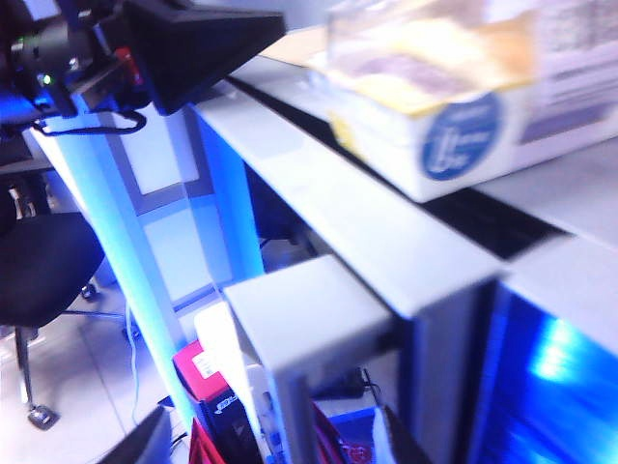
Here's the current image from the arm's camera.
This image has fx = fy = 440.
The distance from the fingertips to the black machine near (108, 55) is 21.6 cm.
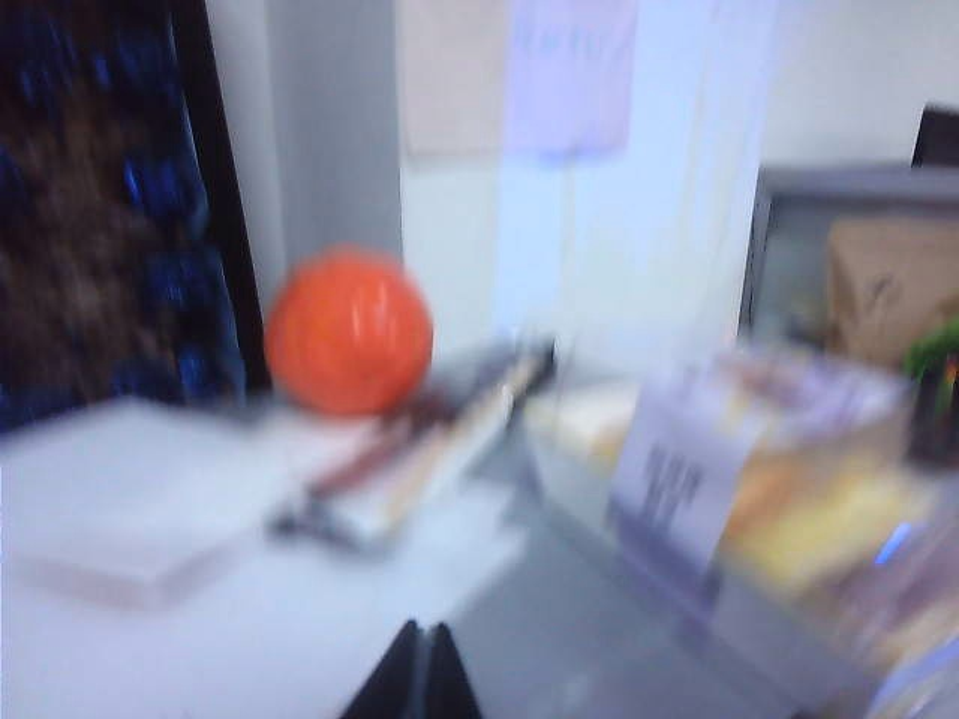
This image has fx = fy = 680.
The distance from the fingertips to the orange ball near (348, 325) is 20.5 cm.
